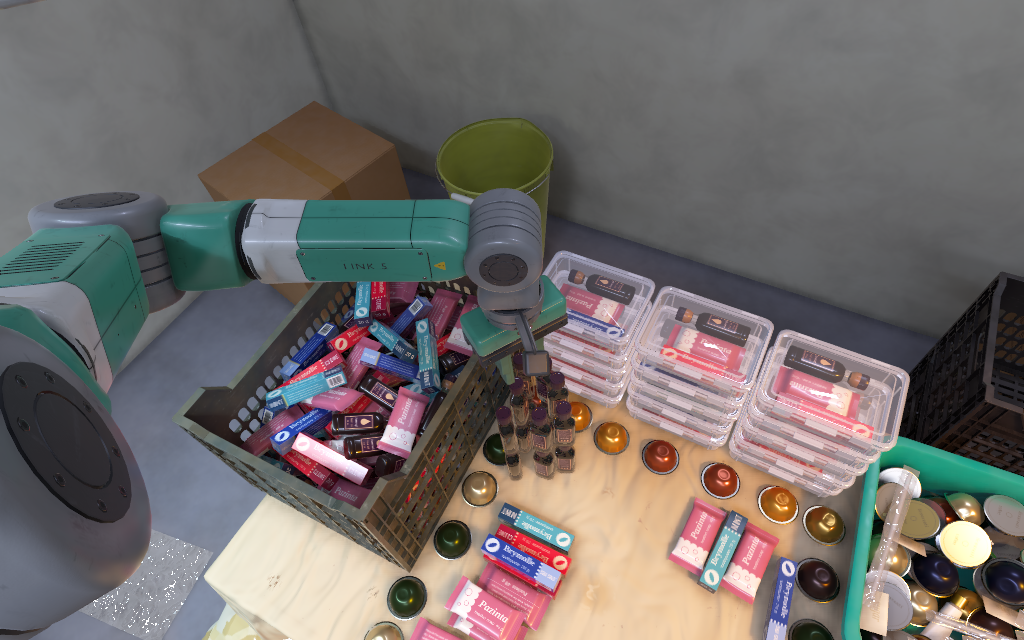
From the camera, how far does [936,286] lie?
169.1cm

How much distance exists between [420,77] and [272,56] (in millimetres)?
541

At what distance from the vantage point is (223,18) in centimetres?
189.5

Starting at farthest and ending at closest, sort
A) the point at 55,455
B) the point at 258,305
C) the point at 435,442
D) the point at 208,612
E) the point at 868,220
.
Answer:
the point at 258,305 → the point at 868,220 → the point at 208,612 → the point at 435,442 → the point at 55,455

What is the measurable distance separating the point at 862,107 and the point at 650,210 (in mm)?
709

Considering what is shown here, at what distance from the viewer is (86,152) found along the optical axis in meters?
1.68

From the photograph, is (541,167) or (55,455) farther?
(541,167)

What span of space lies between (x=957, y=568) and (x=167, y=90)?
2.21 meters

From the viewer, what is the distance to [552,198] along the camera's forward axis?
220.7 centimetres

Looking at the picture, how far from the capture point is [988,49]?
1217 millimetres

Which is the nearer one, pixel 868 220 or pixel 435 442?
pixel 435 442

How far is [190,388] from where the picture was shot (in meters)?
1.95

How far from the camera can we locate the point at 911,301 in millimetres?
1770

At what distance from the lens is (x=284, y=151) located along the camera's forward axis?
71.01 inches

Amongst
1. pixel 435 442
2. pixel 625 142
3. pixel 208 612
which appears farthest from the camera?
pixel 625 142

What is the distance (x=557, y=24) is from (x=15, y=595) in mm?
1754

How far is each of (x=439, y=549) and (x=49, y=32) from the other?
1.64m

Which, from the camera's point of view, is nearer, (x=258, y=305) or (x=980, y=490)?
(x=980, y=490)

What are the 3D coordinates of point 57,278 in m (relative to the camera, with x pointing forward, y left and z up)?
(0.348, 0.268, 0.024)

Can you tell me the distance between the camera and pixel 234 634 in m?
1.22

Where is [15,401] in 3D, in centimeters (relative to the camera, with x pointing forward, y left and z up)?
(20.9, 17.5, -2.9)

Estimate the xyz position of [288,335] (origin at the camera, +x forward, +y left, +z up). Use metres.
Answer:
(0.884, 0.334, -0.023)

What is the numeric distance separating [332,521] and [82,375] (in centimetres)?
55.9
